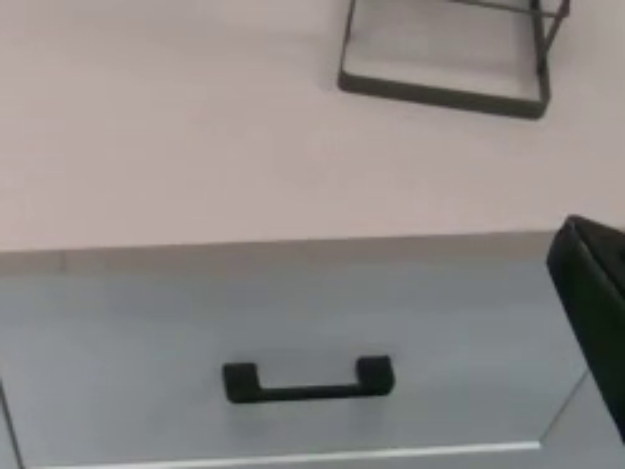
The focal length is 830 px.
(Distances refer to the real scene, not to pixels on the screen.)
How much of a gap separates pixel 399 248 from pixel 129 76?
0.177m

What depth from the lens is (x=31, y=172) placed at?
1.252 feet

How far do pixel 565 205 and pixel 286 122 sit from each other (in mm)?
142

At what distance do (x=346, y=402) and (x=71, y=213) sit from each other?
224 mm

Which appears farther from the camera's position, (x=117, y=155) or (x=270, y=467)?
(x=270, y=467)

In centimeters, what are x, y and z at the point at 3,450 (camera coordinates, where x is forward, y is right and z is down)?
(47.4, -18.9, 13.2)

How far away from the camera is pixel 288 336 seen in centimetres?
44.6

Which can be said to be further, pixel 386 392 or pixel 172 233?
pixel 386 392

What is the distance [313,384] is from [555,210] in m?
0.166

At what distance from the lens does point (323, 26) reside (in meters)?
0.508

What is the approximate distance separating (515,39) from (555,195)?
0.139 meters

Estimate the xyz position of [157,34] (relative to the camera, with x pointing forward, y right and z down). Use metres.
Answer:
(0.481, -0.092, -0.117)

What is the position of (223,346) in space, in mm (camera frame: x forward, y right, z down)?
(441, -49, 61)

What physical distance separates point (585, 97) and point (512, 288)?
0.386 feet

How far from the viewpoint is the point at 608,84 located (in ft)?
1.636

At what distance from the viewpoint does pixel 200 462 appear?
529 millimetres

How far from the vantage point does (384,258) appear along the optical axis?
389 millimetres

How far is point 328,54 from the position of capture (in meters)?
0.487

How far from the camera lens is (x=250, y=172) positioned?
0.402 m

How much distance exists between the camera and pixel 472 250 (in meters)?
0.399

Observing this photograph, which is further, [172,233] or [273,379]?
[273,379]
